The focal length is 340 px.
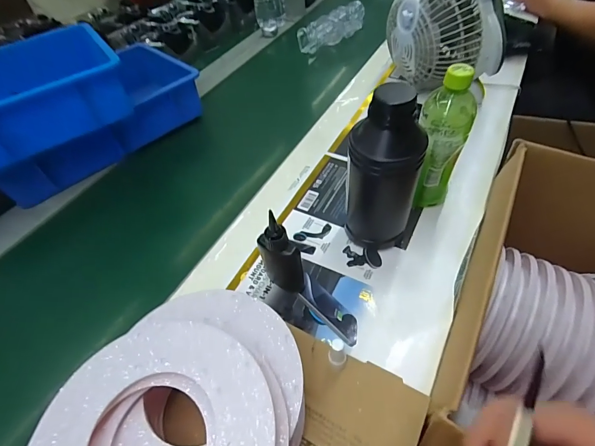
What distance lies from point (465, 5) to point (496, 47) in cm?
8.8

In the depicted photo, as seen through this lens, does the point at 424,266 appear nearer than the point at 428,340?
No

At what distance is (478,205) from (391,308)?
230 mm

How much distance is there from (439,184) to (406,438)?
0.329 m

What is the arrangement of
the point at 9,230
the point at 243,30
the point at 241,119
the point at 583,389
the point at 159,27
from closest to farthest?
the point at 583,389
the point at 9,230
the point at 241,119
the point at 159,27
the point at 243,30

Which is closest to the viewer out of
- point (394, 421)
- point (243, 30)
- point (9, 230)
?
point (394, 421)

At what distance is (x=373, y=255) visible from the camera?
0.483m

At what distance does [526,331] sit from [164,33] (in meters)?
0.983

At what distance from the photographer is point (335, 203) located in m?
0.549

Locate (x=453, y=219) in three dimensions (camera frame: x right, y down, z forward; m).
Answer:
(0.235, -0.005, 0.513)

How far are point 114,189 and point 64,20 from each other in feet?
2.982

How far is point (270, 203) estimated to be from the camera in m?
0.557

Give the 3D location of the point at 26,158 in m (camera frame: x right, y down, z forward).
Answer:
(-0.425, -0.101, 0.536)

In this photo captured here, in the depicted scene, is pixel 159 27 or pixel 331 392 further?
pixel 159 27

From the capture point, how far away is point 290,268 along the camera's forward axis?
0.412 m

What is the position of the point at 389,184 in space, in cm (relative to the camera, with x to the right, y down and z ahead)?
(10.9, -4.6, 40.2)

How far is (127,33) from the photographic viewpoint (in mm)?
899

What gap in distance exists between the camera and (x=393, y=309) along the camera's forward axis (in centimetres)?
42.7

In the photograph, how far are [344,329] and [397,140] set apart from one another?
0.759ft

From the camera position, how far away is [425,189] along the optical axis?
1.652 ft

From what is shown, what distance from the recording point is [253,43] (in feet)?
3.072

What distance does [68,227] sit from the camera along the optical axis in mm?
624

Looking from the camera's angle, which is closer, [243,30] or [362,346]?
[362,346]
